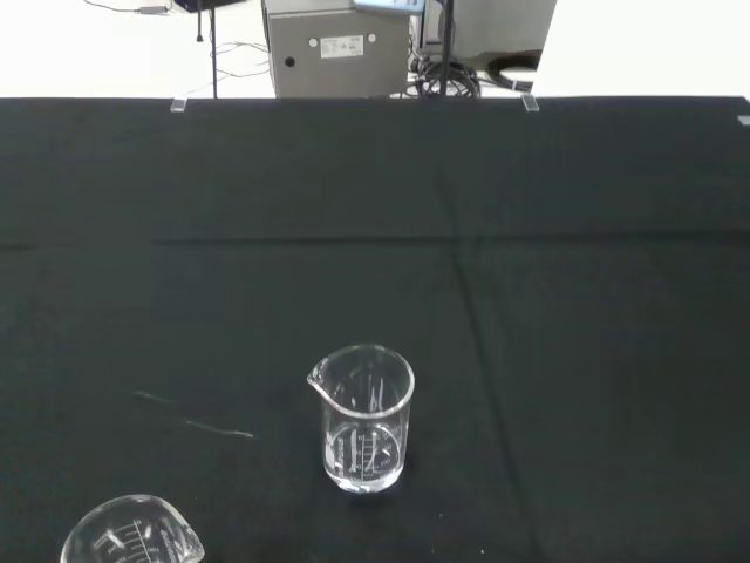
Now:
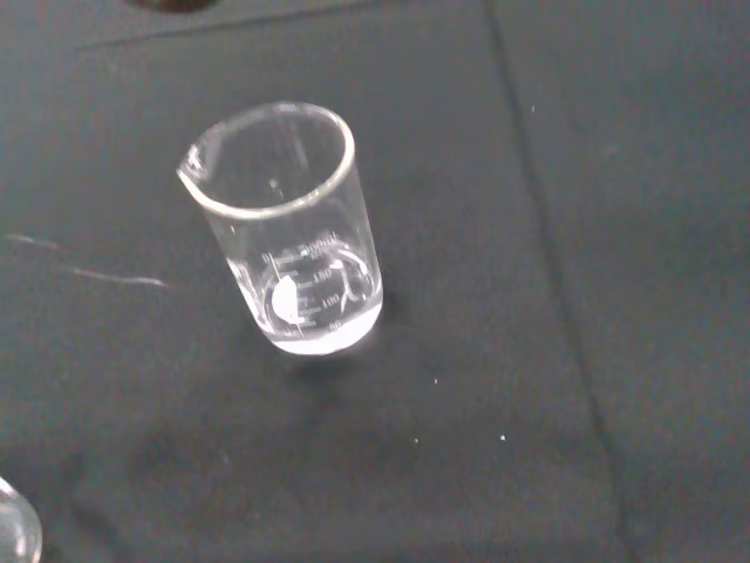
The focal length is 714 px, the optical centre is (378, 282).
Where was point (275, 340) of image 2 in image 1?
[339, 481]
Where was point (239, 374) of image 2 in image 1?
[316, 502]
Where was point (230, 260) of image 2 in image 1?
[330, 433]
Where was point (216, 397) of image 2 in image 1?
[302, 516]
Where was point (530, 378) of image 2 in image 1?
[496, 516]
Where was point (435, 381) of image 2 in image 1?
[440, 515]
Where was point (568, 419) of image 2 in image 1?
[519, 543]
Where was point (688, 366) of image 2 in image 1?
[583, 515]
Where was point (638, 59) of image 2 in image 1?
[551, 308]
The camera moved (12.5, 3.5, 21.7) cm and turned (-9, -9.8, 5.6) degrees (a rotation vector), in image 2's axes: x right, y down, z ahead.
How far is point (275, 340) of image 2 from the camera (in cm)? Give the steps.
Same point in image 1: (339, 481)
Lens distortion: small
Without the rotation = (339, 481) rotated by (9, 9.8, -5.6) degrees = (475, 362)
Parallax in x = 475 - 275 = 200 px
Pixels from centre = 475 - 378 = 97 px
Depth = (focal length * move right - pixels from centre * move ahead) / parallax = (714 * 12.5 - 97 * 21.7) / 200 = (8925 - 2104.9) / 200 = 6820.1 / 200 = 34.1 cm
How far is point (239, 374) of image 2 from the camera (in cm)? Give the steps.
Same point in image 1: (316, 502)
Lens distortion: small
Without the rotation = (316, 502) rotated by (9, 9.8, -5.6) degrees = (454, 383)
Parallax in x = 454 - 239 = 215 px
Pixels from centre = 454 - 378 = 76 px
Depth = (focal length * move right - pixels from centre * move ahead) / parallax = (714 * 12.5 - 76 * 21.7) / 215 = (8925 - 1649.2) / 215 = 7275.8 / 215 = 33.8 cm
